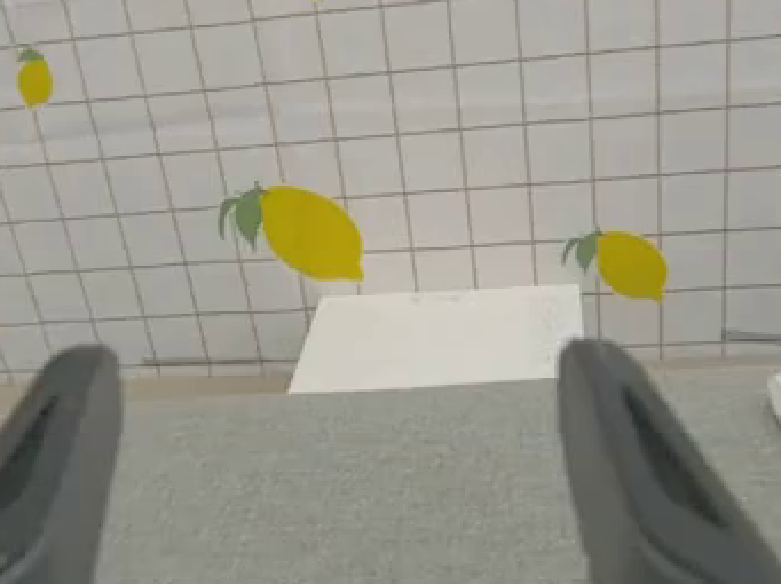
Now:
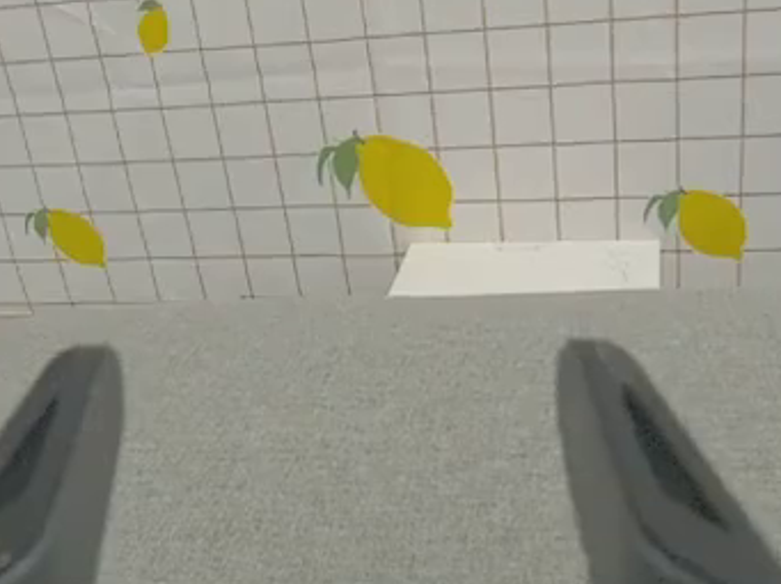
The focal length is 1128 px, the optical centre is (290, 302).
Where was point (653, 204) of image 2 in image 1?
[571, 248]
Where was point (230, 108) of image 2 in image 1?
[122, 163]
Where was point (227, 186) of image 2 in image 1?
[123, 245]
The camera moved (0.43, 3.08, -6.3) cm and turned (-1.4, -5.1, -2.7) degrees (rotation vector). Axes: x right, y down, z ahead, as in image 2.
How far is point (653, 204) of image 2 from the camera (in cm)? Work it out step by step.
Same point in image 1: (571, 248)
Lens distortion: small
With the camera's turn undone = (571, 248) rotated by (1.4, 5.1, 2.7) degrees = (684, 235)
Parallax in x = 684 − 653 = 31 px
Pixels from centre = 684 − 290 = 394 px
Depth = (focal length × move right − pixels from centre × move ahead) ÷ parallax = (1128 × 0.43 − 394 × (-6.3)) ÷ 31 = (485.04 − (-2482.2)) ÷ 31 = 2967.24 ÷ 31 = 95.7 cm
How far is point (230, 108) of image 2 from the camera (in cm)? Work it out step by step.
Same point in image 1: (122, 163)
Lens distortion: small
With the camera's turn undone = (122, 163) rotated by (1.4, 5.1, 2.7) degrees = (230, 131)
Parallax in y = 131 − 108 = 23 px
Pixels from centre = 131 − 302 = -171 px
Depth = (focal length × move down − pixels from centre × move ahead) ÷ parallax = (1128 × 3.08 − (-171) × (-6.3)) ÷ 23 = (3474.24 − 1077.3) ÷ 23 = 2396.94 ÷ 23 = 104.2 cm
